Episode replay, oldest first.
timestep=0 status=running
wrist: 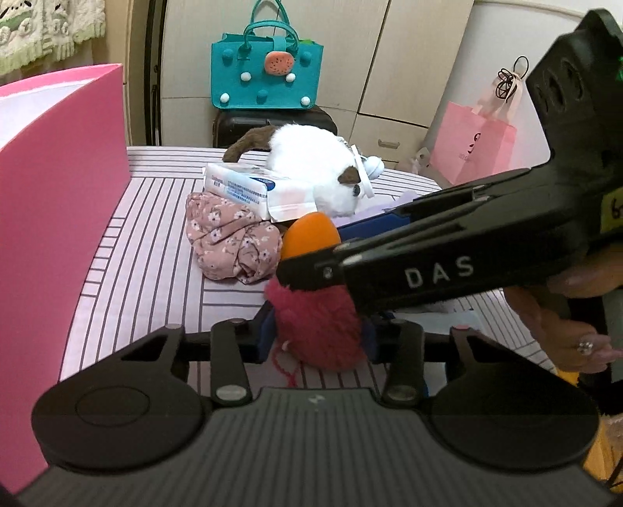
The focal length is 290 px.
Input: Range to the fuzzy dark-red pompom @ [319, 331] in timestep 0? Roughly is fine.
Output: roughly 6 inches
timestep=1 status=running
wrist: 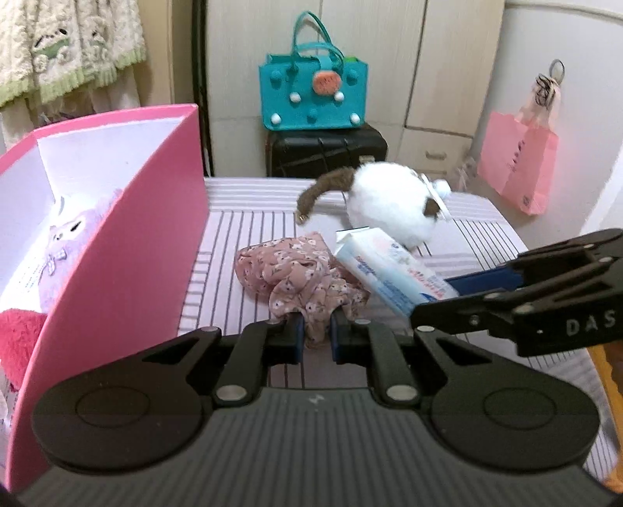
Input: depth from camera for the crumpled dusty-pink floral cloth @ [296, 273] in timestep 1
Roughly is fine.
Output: roughly 6 inches
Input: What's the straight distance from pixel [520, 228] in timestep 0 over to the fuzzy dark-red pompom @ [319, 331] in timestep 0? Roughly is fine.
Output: roughly 4 inches
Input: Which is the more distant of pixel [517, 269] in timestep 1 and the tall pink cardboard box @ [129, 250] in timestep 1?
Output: pixel [517, 269] in timestep 1
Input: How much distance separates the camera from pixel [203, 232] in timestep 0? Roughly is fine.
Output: roughly 6 inches
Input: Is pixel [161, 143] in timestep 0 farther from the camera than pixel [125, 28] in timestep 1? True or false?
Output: true
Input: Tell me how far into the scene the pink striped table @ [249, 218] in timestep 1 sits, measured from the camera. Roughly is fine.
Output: roughly 11 inches
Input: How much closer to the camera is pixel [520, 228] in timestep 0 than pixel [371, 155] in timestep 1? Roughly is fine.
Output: 30 inches
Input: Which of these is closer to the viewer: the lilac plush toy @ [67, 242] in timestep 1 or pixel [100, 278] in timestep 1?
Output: pixel [100, 278] in timestep 1
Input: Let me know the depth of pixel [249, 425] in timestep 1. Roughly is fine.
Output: roughly 2 inches
